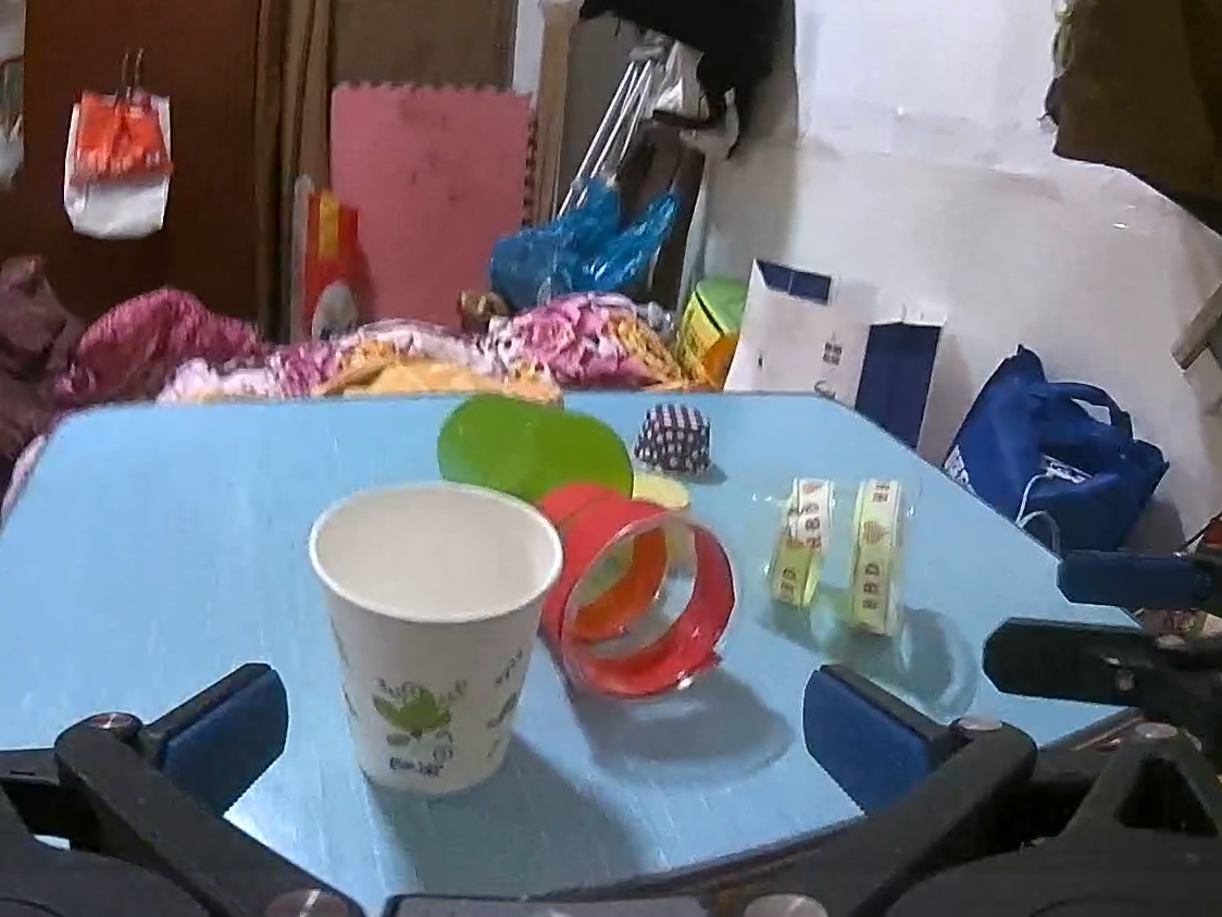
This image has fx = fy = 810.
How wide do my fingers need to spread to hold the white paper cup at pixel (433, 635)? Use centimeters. 5.4 cm
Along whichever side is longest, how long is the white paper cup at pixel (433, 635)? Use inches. 3.5 in
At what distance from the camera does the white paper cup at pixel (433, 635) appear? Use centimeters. 18.9 cm
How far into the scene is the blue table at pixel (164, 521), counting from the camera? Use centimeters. 33.9 cm
